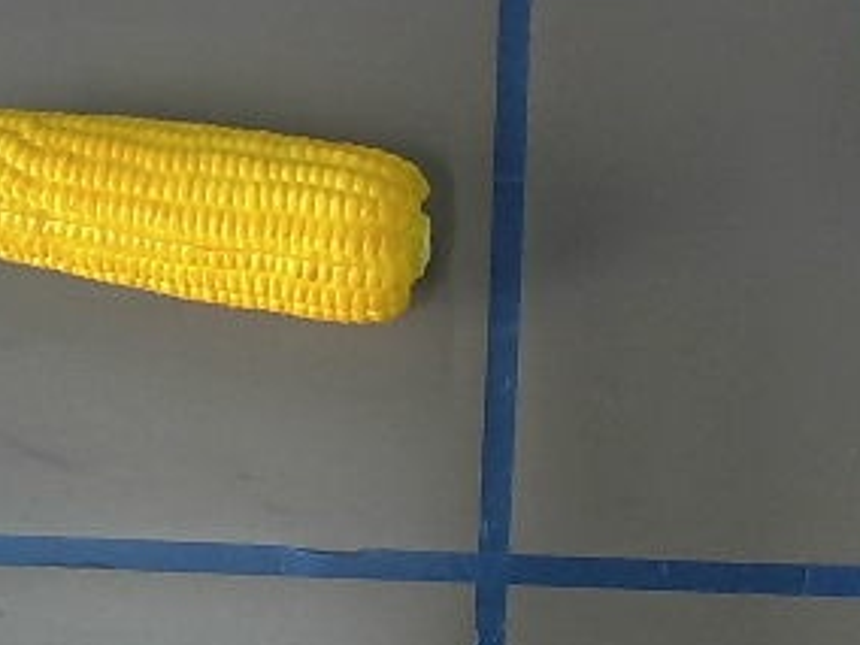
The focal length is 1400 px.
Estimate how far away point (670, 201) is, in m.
0.431
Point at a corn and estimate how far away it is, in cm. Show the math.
Position in the image: (192, 210)
Endpoints: (109, 281), (134, 120)
Size in the image = √((134 − 109)² + (281 − 120)²) = 163 px
True size ≈ 4.6 cm
Depth = focal length × true size ÷ size in the image = 1400 × 4.6 ÷ 163 = 39.5 cm
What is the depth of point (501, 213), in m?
0.435
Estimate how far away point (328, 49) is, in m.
0.434
